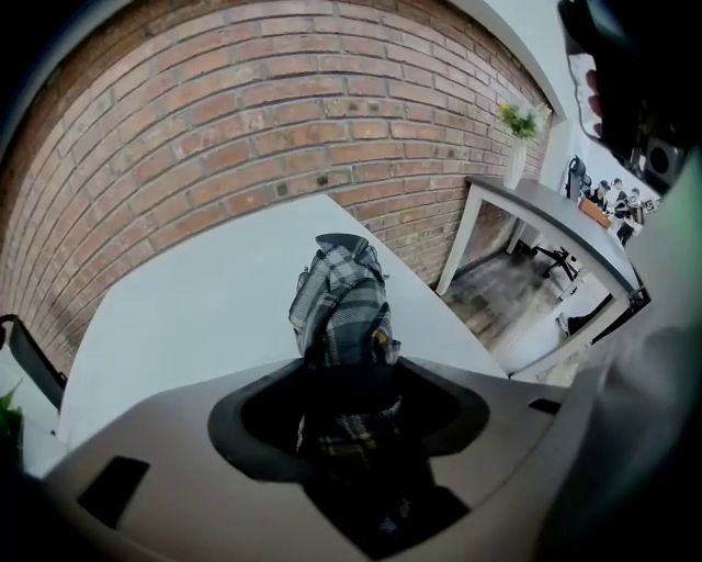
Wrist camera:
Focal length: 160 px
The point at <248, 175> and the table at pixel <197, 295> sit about 31.5 centimetres from each other.
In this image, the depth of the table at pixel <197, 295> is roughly 22.2 centimetres.
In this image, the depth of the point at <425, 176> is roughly 53.2 centimetres.
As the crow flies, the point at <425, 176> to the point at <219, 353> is 75.2 centimetres.
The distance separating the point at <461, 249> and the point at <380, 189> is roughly 57.0 centimetres.
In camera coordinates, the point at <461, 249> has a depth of 77.2 centimetres.
